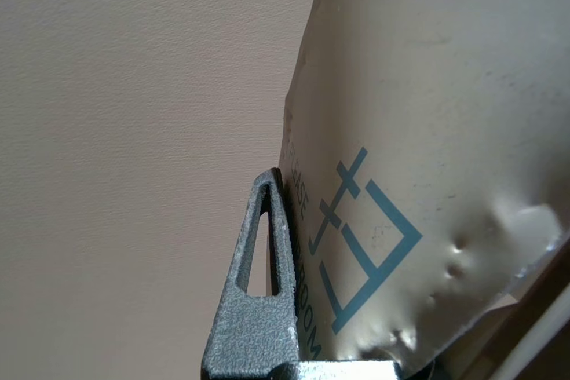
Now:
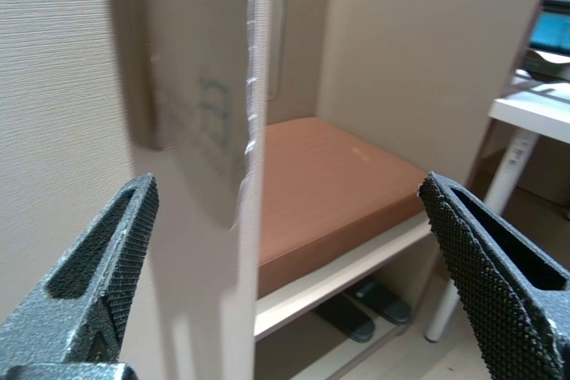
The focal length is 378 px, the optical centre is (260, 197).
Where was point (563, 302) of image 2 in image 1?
on the gripper
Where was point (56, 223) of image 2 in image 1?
[221, 227]
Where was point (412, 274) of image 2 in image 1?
[461, 346]
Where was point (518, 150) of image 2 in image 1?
out of view
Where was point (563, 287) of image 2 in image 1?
on the gripper
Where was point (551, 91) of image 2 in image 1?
out of view
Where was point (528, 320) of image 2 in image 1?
on the gripper
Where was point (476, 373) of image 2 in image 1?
out of view
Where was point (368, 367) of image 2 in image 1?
out of view
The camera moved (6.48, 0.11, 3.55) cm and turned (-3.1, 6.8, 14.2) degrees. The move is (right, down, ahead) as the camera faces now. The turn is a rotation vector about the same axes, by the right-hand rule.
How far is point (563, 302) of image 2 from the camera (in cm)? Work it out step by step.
In image 1: it moves with the camera, so can't triangulate
Depth ≈ 7.4 cm
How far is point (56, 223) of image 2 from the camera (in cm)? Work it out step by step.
In image 1: (221, 227)
Lens distortion: small
Corrected for the turn = (221, 227) rotated by (3.1, -6.8, -14.2) degrees = (182, 221)
Disparity in x = 182 - 56 = 126 px
Pixels from centre = 182 - 260 = -78 px
Depth = (focal length * move right - pixels from centre * move ahead) / disparity = (378 * 6.48 - (-78) * 3.55) / 126 = (2449.44 - (-276.9)) / 126 = 2726.34 / 126 = 21.6 cm
